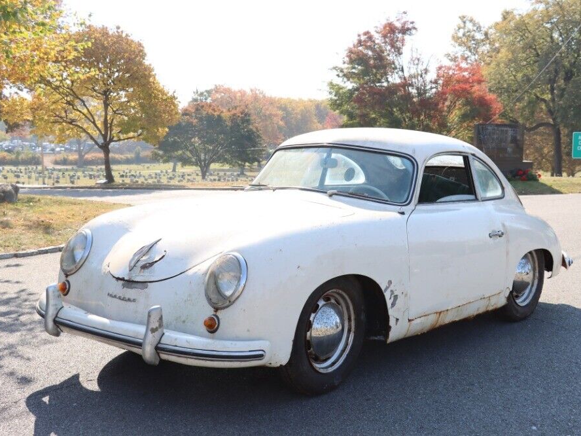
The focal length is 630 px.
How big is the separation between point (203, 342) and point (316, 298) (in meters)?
0.69

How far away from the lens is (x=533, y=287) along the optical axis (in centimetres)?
550

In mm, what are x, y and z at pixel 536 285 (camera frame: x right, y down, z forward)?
(2185, 596, 5520)

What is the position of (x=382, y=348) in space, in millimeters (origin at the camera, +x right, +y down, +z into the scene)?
(690, 979, 4679)

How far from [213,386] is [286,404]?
53 centimetres

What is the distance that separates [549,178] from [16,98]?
28.2 meters

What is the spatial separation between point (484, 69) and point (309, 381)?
43.5 meters

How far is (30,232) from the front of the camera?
1075cm

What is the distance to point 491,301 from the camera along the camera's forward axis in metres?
4.83

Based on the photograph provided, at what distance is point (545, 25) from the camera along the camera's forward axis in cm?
3993

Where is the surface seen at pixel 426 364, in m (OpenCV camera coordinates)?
(0.94, 1.02, 4.33)

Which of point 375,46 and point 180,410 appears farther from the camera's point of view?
point 375,46

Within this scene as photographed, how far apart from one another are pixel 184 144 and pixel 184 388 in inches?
2107

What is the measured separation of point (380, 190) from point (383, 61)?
29795 mm

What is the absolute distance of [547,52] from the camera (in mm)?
38749

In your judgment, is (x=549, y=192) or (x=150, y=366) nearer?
(x=150, y=366)

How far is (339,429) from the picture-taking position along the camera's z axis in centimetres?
327

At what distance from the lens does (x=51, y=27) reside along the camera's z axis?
43.6 ft

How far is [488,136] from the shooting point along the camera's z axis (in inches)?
1149

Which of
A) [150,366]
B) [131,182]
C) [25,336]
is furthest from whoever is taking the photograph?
[131,182]

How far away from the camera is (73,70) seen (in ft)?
53.2

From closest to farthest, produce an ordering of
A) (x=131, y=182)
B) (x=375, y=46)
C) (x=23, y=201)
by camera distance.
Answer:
(x=23, y=201) → (x=375, y=46) → (x=131, y=182)

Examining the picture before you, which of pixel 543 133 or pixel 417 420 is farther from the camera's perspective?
pixel 543 133
